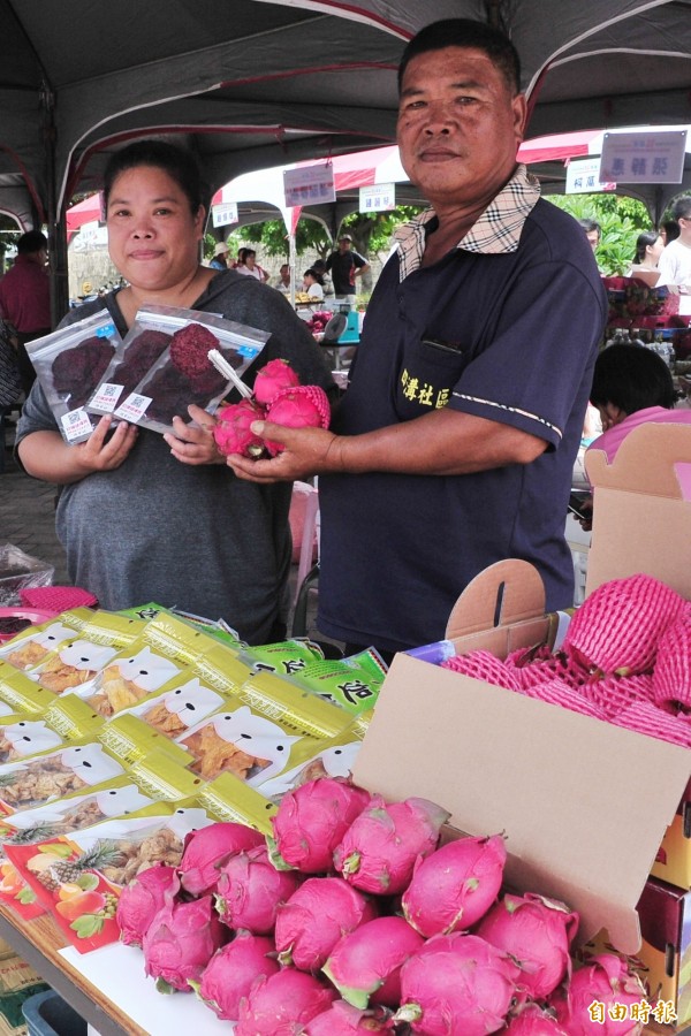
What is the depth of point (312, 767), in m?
1.30
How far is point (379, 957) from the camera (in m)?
0.79
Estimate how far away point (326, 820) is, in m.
0.90
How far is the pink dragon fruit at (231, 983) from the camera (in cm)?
85.8
